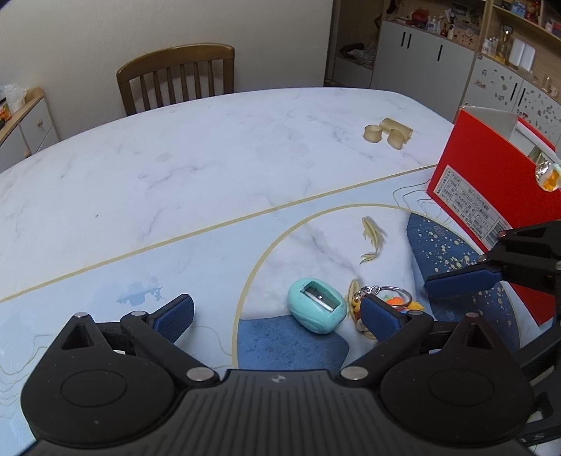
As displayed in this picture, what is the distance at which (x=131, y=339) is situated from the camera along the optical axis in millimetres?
75

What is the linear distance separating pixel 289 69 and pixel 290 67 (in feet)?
0.050

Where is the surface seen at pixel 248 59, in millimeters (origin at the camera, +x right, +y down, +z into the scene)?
(-127, -745, 939)

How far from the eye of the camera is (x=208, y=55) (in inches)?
30.85

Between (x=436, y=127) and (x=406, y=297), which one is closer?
(x=406, y=297)

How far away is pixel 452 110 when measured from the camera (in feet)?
5.080

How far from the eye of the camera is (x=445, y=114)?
1.630 metres

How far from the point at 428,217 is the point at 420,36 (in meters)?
2.262

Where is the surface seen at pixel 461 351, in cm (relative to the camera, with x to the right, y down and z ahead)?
(5.3, 3.4, 5.7)

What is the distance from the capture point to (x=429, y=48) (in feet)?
4.750

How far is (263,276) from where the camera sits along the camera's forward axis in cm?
18.4

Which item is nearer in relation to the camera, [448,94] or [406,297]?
[406,297]

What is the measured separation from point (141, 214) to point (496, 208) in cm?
33.1

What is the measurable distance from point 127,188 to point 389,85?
8.305 feet

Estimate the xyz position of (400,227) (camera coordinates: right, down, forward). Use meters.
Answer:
(0.112, -0.006, 0.223)

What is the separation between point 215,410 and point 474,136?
0.267 metres

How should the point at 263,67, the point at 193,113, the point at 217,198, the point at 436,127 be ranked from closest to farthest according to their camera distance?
the point at 217,198 < the point at 193,113 < the point at 436,127 < the point at 263,67

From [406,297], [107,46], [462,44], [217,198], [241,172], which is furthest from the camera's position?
[462,44]

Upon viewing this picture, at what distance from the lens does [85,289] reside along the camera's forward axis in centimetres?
16.2

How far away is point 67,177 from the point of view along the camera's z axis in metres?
0.255

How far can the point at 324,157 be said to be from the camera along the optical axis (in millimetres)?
289

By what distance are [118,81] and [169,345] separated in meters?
0.961

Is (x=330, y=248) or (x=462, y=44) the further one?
(x=462, y=44)
